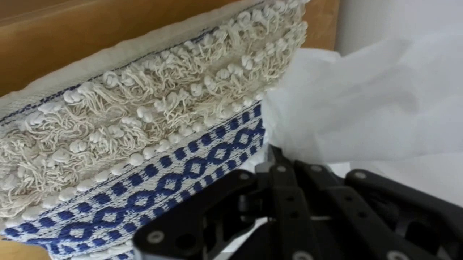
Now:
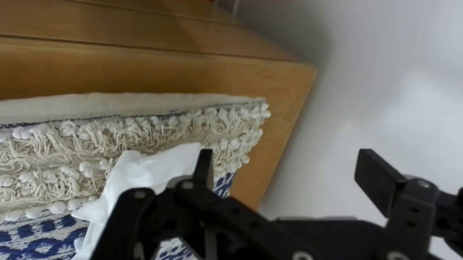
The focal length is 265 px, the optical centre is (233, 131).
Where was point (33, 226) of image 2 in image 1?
[123, 183]
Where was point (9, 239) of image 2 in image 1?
[109, 200]
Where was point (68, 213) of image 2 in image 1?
[148, 163]
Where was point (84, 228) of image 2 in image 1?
[168, 174]
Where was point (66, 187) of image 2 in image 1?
[135, 137]
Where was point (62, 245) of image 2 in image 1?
[156, 195]
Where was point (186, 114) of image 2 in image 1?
[218, 28]
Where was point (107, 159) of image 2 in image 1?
[159, 99]
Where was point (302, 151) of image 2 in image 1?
[355, 44]
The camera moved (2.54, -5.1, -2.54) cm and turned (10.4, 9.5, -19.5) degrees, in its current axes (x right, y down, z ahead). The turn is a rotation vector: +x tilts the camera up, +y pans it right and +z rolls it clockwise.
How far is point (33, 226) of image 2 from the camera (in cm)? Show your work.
Match in image 1: (123, 183)
Lens distortion: small
Corrected for the turn = (123, 183) rotated by (-10.4, -9.5, 19.5) degrees = (40, 188)
Disparity in y = 188 − 226 = -38 px
Pixels from centre = 188 − 131 = 57 px
Depth = (focal length × move down − pixels from centre × move ahead) ÷ disparity = (265 × (-5.1) − 57 × (-2.54)) ÷ (-38) = (-1351.5 − (-144.78)) ÷ (-38) = -1206.72 ÷ (-38) = 31.8 cm
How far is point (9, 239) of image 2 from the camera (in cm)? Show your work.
Match in image 1: (109, 200)
Lens distortion: small
Corrected for the turn = (109, 200) rotated by (-10.4, -9.5, 19.5) degrees = (14, 202)
Disparity in y = 202 − 239 = -37 px
Pixels from centre = 202 − 131 = 71 px
Depth = (focal length × move down − pixels from centre × move ahead) ÷ disparity = (265 × (-5.1) − 71 × (-2.54)) ÷ (-37) = (-1351.5 − (-180.34)) ÷ (-37) = -1171.16 ÷ (-37) = 31.7 cm
